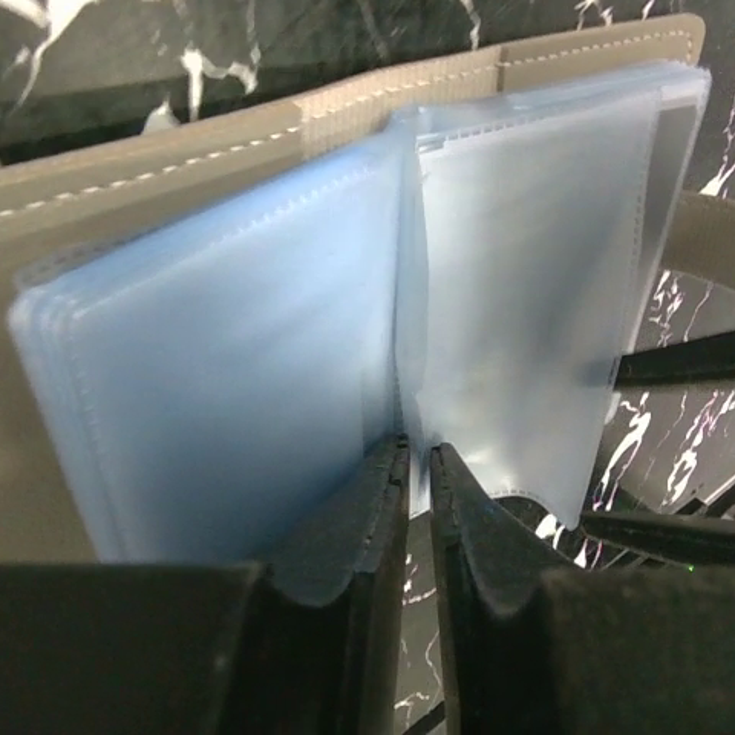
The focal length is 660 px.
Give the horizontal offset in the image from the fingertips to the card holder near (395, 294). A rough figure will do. Left 3 mm
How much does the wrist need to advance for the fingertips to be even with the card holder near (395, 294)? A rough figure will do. 7 mm
